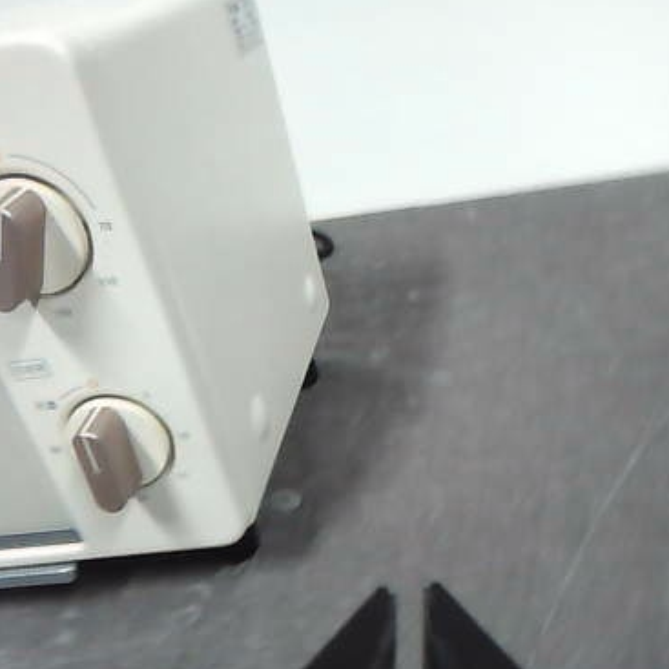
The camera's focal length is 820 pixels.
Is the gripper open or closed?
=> Nearly closed, small gap
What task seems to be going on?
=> The robot seems to be positioned near a toaster oven, perhaps to operate it, but the exact task isn't clear.
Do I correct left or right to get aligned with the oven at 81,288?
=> left
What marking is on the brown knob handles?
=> A white line
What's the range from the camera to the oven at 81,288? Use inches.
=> 10.0in
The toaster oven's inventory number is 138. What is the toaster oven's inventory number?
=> The toaster oven's inventory number is 138.
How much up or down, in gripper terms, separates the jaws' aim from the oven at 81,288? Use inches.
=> 0.6in up
